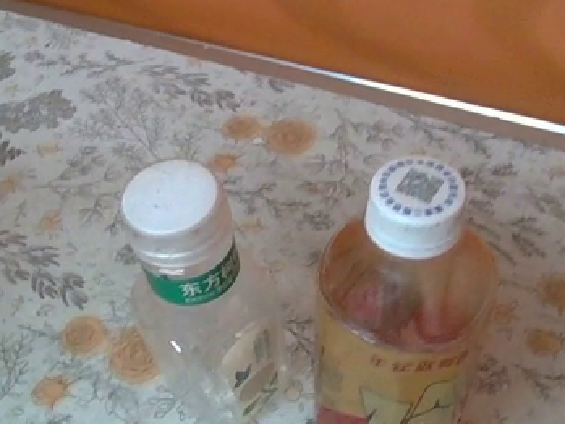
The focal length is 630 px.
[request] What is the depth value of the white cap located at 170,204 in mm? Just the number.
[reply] 228
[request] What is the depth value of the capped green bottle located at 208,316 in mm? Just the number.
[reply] 259
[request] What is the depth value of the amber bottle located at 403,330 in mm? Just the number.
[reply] 210
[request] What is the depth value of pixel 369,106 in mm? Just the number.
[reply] 503
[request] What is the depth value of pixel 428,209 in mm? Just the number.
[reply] 189
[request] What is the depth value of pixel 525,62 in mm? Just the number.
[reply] 478
